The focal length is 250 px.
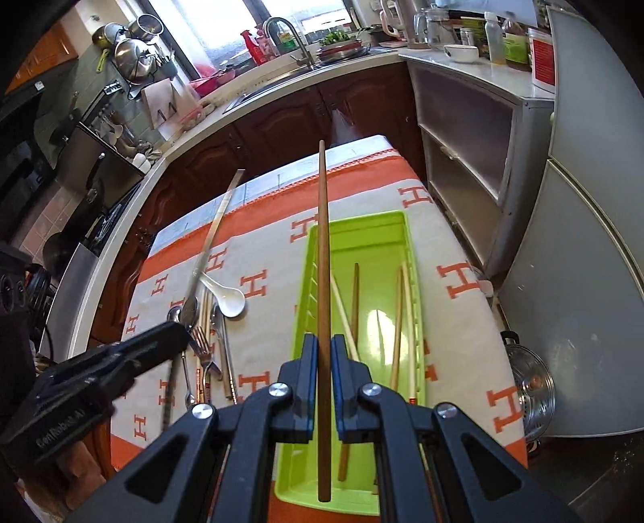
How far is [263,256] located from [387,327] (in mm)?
220

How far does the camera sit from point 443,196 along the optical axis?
37.36 inches

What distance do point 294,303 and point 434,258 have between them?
0.588 feet

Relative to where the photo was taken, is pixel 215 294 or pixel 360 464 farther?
pixel 215 294

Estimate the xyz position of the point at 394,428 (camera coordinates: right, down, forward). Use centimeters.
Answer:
(2.1, 4.4, 6.0)

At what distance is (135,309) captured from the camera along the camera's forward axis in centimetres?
44.7

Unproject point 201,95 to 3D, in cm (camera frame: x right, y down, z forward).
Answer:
(-74.1, -110.6, 105.2)

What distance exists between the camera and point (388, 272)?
0.278 metres

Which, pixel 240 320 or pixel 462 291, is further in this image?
pixel 240 320

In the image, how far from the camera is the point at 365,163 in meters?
0.409

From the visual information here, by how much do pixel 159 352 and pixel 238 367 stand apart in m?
0.184

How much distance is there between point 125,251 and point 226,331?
1.918ft

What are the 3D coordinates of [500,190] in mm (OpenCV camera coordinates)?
(455, -221, 482)

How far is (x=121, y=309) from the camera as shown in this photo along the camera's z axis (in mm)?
539

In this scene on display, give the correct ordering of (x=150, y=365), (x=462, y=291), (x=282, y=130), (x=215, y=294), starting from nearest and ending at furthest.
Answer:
1. (x=150, y=365)
2. (x=462, y=291)
3. (x=215, y=294)
4. (x=282, y=130)

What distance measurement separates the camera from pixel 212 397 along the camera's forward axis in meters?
0.269

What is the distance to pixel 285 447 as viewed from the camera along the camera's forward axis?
0.572 ft

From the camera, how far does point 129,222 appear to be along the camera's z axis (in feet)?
2.000

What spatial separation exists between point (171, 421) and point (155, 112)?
127.0cm

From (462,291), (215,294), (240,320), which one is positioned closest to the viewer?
(462,291)

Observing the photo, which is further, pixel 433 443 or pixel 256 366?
pixel 256 366

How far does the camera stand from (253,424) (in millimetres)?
62

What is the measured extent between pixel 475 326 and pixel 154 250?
28.34 inches
